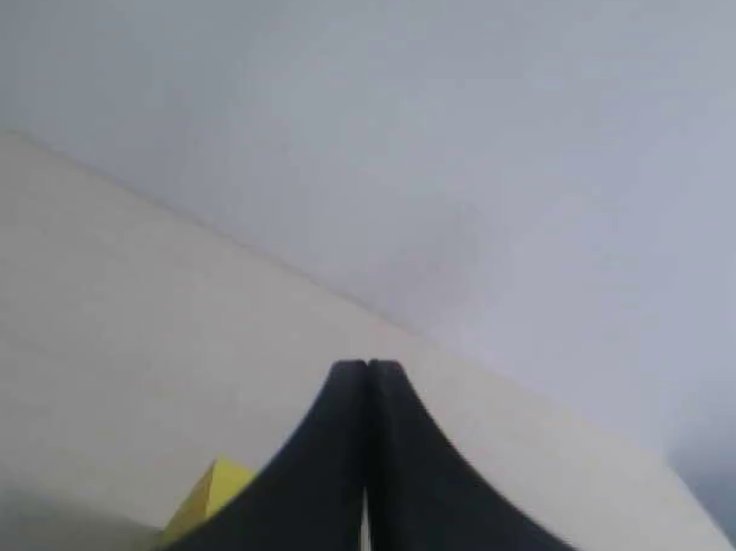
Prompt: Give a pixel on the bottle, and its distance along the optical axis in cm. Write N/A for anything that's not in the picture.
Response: N/A

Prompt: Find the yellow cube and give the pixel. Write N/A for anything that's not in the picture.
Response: (209, 498)

